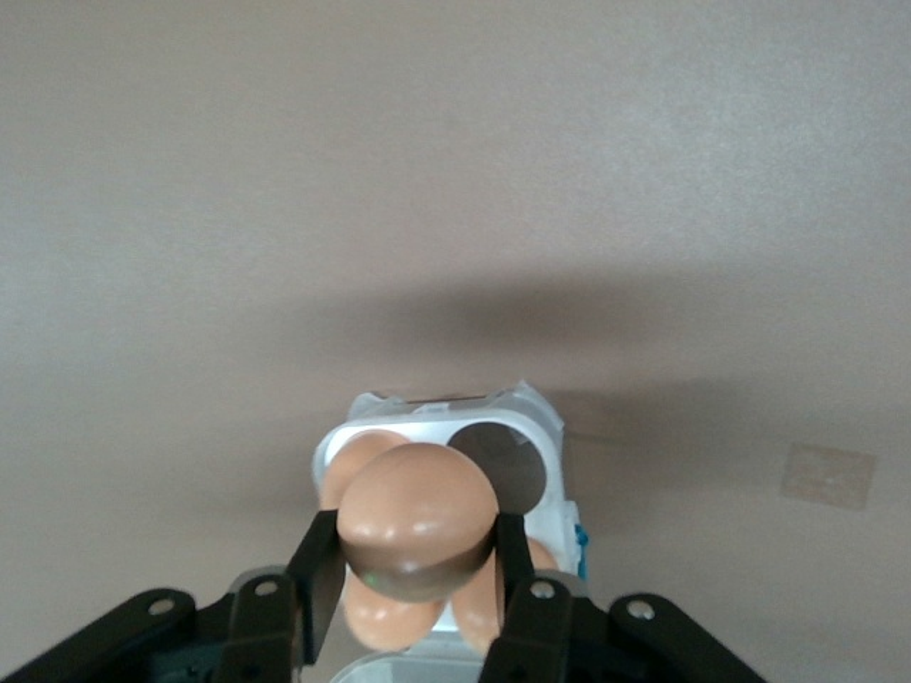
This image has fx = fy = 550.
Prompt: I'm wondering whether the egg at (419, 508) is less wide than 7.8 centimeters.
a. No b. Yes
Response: b. Yes

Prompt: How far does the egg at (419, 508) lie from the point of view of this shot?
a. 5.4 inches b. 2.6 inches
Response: a. 5.4 inches

